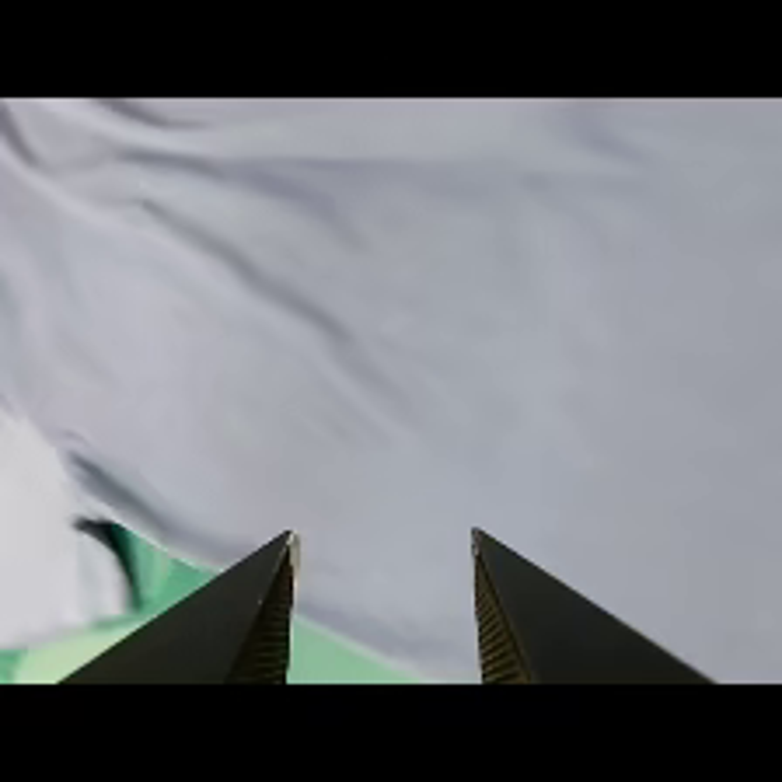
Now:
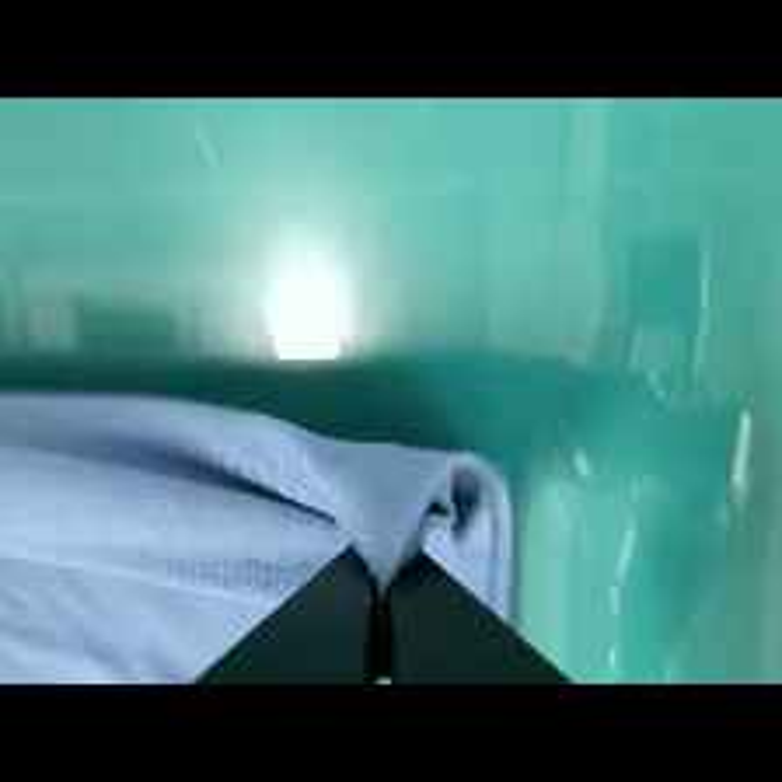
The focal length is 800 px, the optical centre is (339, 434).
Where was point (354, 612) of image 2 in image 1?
on the gripper
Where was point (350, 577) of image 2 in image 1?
on the gripper
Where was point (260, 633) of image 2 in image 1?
on the gripper
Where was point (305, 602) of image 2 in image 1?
on the gripper
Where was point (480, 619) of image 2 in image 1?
on the gripper
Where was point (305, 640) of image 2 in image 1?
on the gripper
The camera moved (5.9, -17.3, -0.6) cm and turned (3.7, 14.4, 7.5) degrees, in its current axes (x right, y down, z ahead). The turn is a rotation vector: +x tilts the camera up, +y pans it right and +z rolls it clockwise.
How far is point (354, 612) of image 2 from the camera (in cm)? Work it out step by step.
In image 1: it moves with the camera, so can't triangulate
Depth ≈ 12.6 cm
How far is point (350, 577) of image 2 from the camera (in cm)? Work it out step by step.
In image 1: it moves with the camera, so can't triangulate
Depth ≈ 14.0 cm
